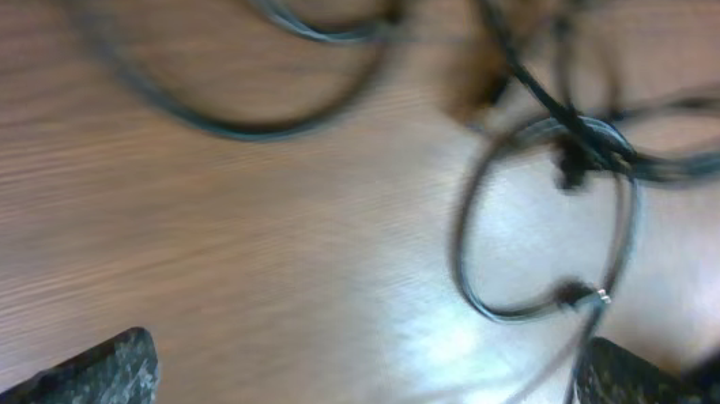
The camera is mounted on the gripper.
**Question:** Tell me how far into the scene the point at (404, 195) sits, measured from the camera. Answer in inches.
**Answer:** Looks like 8.7 inches.

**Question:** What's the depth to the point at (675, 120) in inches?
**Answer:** Somewhere near 11.4 inches.

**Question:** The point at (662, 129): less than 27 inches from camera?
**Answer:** Yes.

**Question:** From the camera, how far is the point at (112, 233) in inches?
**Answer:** Depth: 6.8 inches.

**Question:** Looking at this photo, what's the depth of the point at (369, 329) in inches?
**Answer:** 9.2 inches.

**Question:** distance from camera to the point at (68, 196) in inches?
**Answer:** 6.4 inches from the camera.

